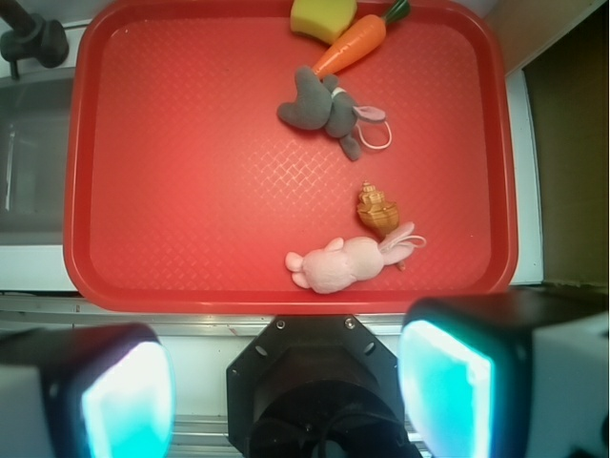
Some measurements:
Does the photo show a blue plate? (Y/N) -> N
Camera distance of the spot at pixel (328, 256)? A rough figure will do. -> roughly 254 mm
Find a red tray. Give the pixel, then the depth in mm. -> (191, 143), 288 mm
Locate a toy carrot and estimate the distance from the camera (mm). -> (351, 46), 279 mm
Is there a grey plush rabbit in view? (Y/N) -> Y
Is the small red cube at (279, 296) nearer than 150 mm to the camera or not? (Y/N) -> There isn't a small red cube in this view.
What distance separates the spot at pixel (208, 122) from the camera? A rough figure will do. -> roughly 289 mm
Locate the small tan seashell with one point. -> (377, 210)
